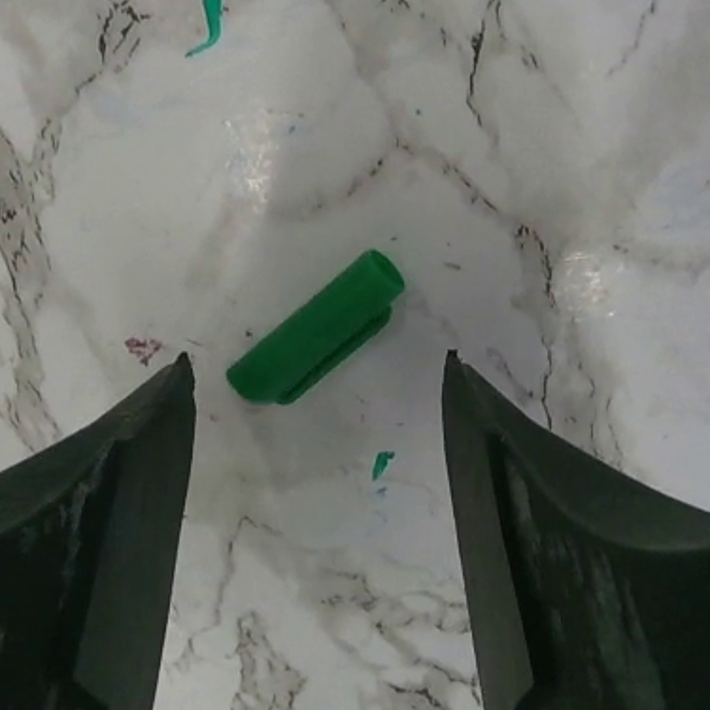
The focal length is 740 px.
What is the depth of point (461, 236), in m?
0.149
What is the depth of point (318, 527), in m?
0.182
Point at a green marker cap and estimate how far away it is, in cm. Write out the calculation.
Location: (316, 325)
Opposite edges: (299, 309), (343, 361)
Apparent size = √((343 − 299)² + (361 − 309)²) = 68 px
Real size ≈ 1.5 cm
Depth = focal length × real size / apparent size = 740 × 1.5 / 68 = 16.3 cm
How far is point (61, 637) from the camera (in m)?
0.080
